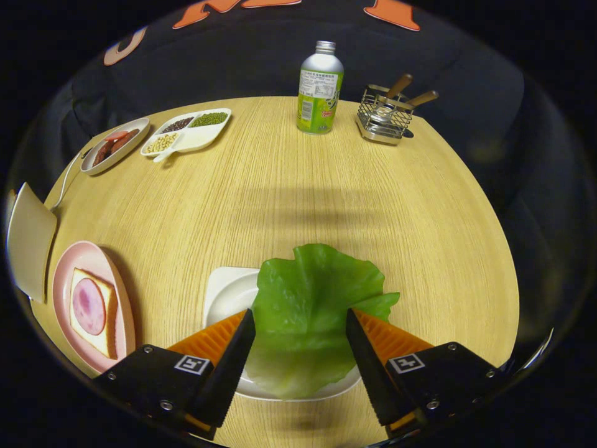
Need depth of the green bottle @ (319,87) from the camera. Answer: 8.7 in
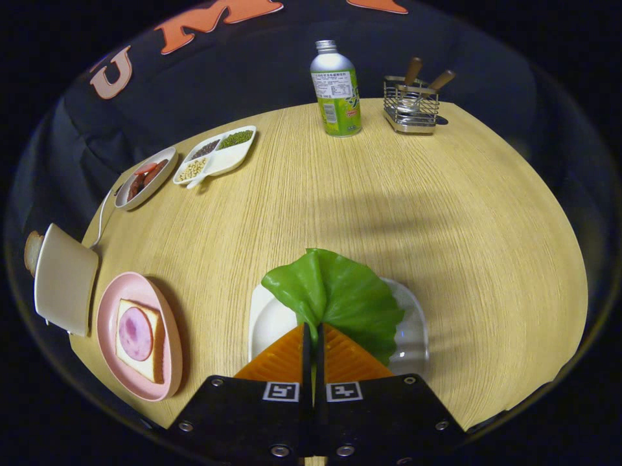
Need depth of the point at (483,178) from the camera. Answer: 7.9 in
